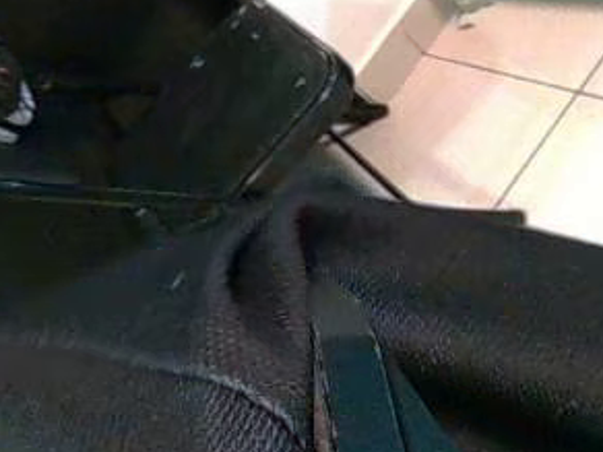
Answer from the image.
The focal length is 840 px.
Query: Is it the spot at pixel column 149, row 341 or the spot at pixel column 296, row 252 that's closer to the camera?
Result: spot at pixel column 149, row 341
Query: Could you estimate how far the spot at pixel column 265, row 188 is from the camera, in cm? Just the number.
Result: 98.4
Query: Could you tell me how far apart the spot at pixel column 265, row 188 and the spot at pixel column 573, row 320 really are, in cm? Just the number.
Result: 86.6
